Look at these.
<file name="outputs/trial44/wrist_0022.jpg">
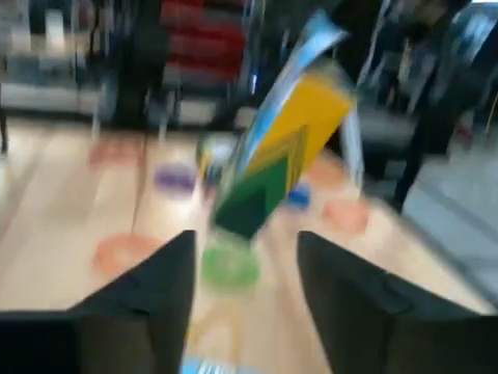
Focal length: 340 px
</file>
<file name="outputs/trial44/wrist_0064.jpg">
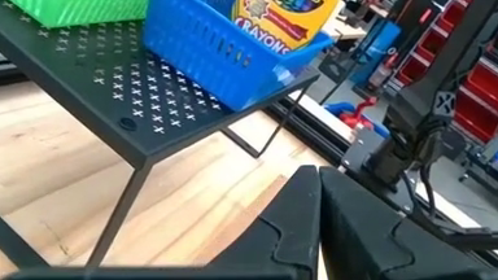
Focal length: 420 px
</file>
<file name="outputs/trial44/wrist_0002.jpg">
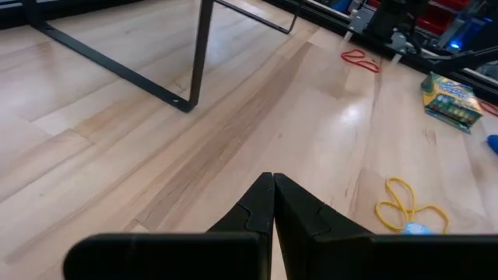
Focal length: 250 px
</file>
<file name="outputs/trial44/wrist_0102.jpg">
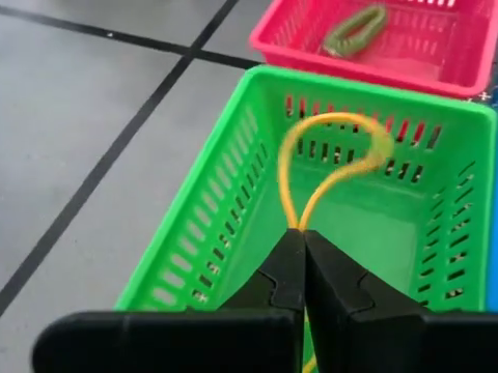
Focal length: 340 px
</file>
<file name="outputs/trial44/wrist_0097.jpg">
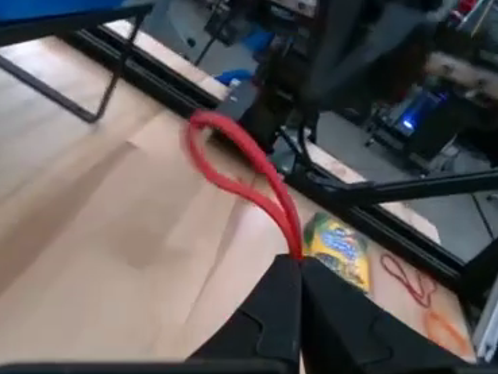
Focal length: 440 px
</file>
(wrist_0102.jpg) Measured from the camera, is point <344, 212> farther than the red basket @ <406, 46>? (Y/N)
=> N
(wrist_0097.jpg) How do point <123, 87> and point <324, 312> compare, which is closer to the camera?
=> Should be point <324, 312>.
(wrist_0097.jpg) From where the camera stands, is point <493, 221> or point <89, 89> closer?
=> Point <89, 89> is closer to the camera.
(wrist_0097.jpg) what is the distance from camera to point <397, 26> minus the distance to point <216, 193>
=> I'd say -24.0 cm.
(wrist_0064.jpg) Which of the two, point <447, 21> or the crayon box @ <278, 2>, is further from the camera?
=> Point <447, 21> is deeper.
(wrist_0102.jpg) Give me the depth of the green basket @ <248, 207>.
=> 17.9 cm.
